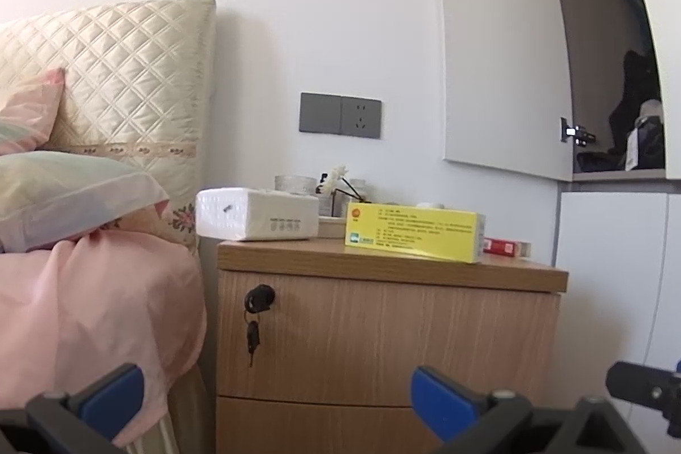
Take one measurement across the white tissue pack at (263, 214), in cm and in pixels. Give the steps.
Real span ≈ 15.5 cm
Endpoints: (196, 214), (317, 214)
Span in the image = 317 − 196 = 121 px
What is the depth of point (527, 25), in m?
0.75
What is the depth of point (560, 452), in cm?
6.1
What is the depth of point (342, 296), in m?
0.42
